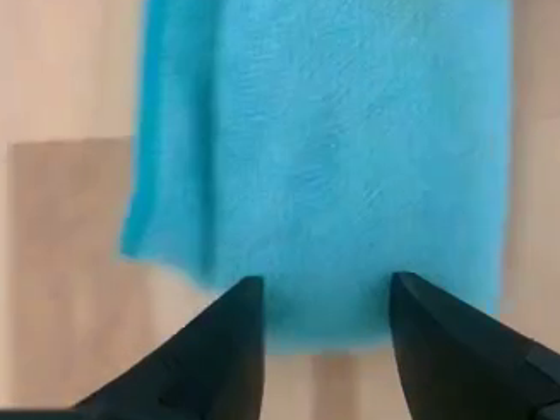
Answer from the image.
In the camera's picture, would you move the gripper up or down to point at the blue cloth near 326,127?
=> up
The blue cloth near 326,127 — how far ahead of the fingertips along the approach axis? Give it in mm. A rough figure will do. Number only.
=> 7
